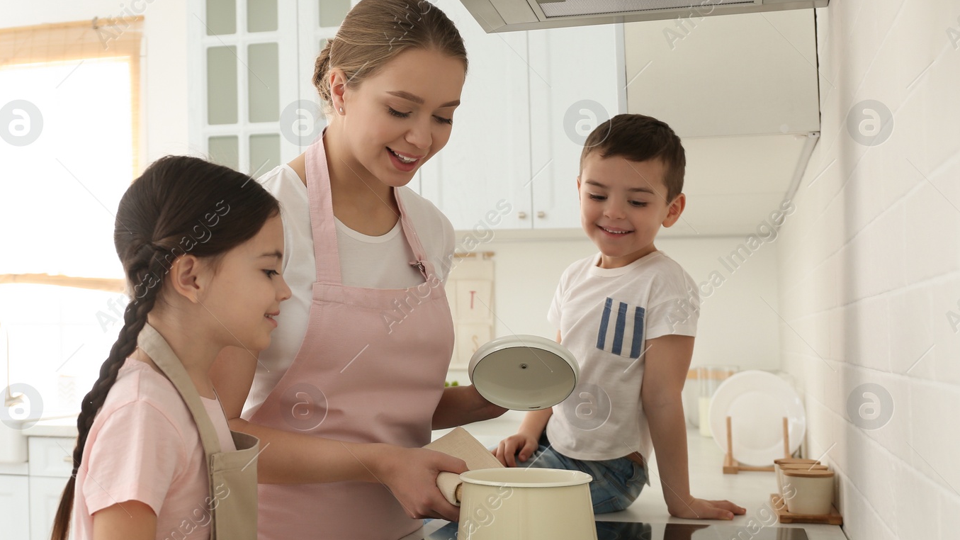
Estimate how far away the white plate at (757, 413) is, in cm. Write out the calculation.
Edges: (756, 370), (756, 468)
Actual span ≈ 21.4 cm
Span in the image = 468 - 370 = 98 px
Focal length ≈ 880 px
Depth = focal length · actual span / span in the image = 880 · 21.4 / 98 = 192.2 cm
